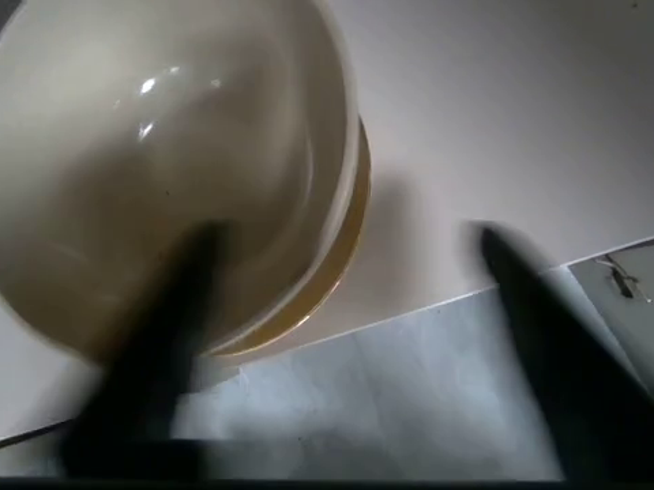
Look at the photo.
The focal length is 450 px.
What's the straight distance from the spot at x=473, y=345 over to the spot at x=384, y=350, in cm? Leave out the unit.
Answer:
11.1
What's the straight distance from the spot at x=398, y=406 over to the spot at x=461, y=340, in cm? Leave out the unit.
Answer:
11.7
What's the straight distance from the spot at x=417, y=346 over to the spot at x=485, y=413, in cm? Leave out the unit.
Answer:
11.2
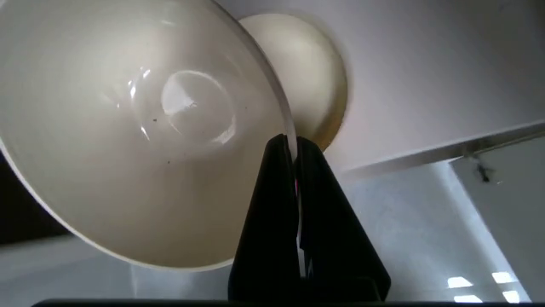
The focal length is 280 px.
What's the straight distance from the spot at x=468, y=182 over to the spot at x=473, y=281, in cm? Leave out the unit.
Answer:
22.5
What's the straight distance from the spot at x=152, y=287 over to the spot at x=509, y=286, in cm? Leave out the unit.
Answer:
79.0
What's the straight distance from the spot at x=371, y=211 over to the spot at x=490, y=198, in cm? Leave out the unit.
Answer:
23.7
